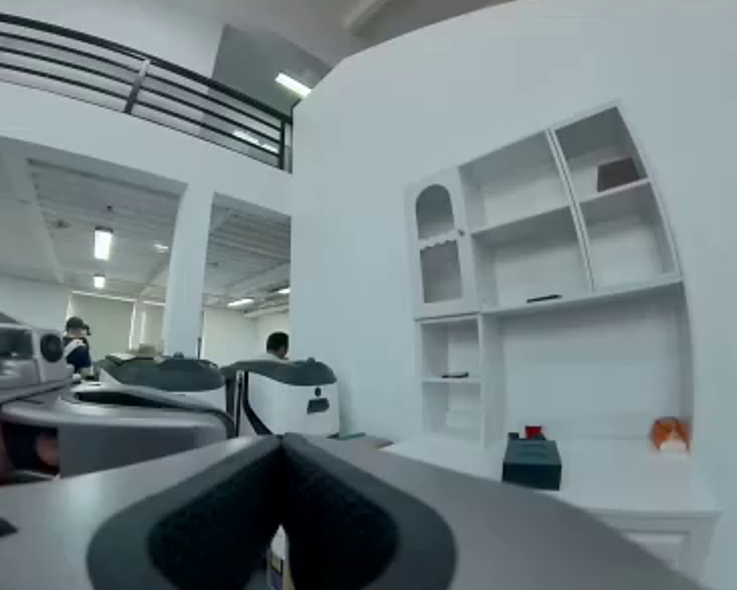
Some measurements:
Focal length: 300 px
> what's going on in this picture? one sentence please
a gripper's dark padded fingers are in the foreground of a white room with a shelving unit on the right, some machines on the left and a couple of people in the background.
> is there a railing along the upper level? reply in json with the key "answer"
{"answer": "yes"}
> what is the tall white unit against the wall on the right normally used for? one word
storage
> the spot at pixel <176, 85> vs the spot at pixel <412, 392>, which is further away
The spot at pixel <176, 85>.
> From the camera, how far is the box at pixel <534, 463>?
Roughly 0.71 m.
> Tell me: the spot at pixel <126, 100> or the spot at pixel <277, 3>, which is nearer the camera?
The spot at pixel <126, 100>.
